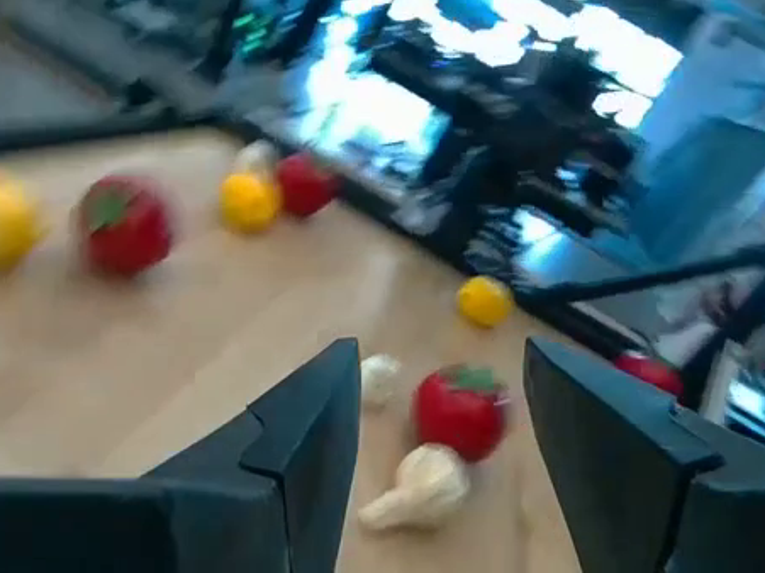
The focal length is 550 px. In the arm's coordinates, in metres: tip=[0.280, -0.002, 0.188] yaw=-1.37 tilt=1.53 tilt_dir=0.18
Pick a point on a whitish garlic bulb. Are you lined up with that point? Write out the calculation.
Whitish garlic bulb: pixel (428, 495)
Going straight down, the gripper lands: below the picture
Offset right in the picture ≈ 0.089 m
Offset up in the picture ≈ 0.142 m
Picture right, in the arm's axes = (cos(yaw), sin(yaw)) = (cos(-1.37), sin(-1.37)) = (0.199, -0.980)
Picture up, in the arm's axes = (-sin(yaw), cos(yaw)) = (0.980, 0.199)
Move = offset right × picture right + offset up × picture up = 0.089 × (0.199, -0.980) + 0.142 × (0.980, 0.199) = (0.157, -0.059) m
Target = tip + move = (0.280, -0.002) + (0.157, -0.059) = (0.437, -0.061) m
Length of the move = √(0.157² + (-0.059)²) = 0.168 m
Lined up (within 0.02 m)? 0.168 ≥ 0.02, so no
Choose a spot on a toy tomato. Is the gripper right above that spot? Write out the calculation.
Toy tomato: pixel (462, 402)
Going straight down, the gripper lands: below the picture
Offset right in the picture ≈ 0.109 m
Offset up in the picture ≈ 0.217 m
Picture right, in the arm's axes = (cos(yaw), sin(yaw)) = (cos(-1.37), sin(-1.37)) = (0.199, -0.980)
Picture up, in the arm's axes = (-sin(yaw), cos(yaw)) = (0.980, 0.199)
Move = offset right × picture right + offset up × picture up = 0.109 × (0.199, -0.980) + 0.217 × (0.980, 0.199) = (0.234, -0.064) m
Target = tip + move = (0.280, -0.002) + (0.234, -0.064) = (0.514, -0.066) m
Length of the move = √(0.234² + (-0.064)²) = 0.243 m
Lined up (within 0.02 m)? 0.243 ≥ 0.02, so no
